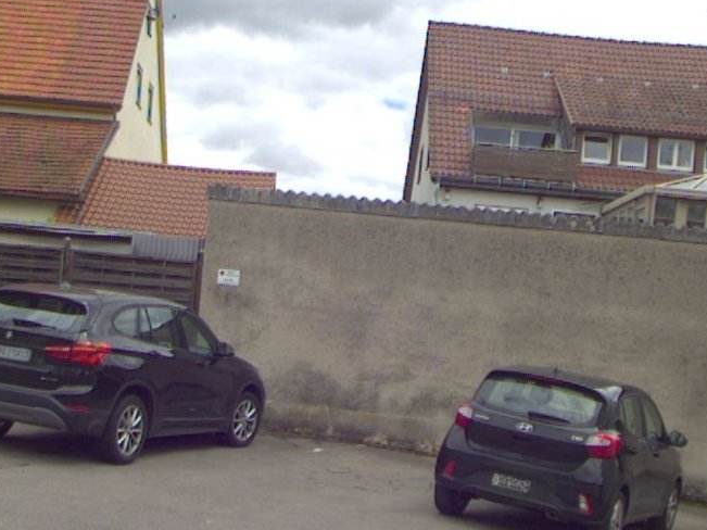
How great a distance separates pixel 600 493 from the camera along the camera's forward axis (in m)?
9.10

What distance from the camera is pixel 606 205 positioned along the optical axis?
33.1 metres

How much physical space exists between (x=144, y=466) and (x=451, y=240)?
21.0 ft

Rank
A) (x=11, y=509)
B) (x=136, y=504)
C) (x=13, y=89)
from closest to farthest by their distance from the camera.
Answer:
(x=11, y=509)
(x=136, y=504)
(x=13, y=89)

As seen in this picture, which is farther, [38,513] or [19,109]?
[19,109]

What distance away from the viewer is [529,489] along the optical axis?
368 inches

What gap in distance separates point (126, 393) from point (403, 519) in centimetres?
302

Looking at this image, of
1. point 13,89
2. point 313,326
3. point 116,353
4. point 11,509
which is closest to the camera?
point 11,509

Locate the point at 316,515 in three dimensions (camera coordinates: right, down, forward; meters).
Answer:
(-0.32, 2.06, 9.01)

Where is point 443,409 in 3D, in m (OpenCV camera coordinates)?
(1.26, 1.98, 15.04)

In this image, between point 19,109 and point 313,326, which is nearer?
point 313,326

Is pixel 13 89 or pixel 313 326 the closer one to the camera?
pixel 313 326

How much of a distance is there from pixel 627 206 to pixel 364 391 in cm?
1785

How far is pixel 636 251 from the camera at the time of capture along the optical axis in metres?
15.3

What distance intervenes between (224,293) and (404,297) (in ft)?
8.31

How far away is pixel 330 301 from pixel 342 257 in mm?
607

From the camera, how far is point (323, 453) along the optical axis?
44.3 feet

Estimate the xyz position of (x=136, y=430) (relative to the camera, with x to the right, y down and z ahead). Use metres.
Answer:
(-2.13, 1.56, 10.31)

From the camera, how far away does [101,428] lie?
9.76m

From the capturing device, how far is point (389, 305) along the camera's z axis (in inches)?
596

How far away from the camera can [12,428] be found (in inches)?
432

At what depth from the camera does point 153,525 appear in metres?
7.77

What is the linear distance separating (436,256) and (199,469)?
5708 mm
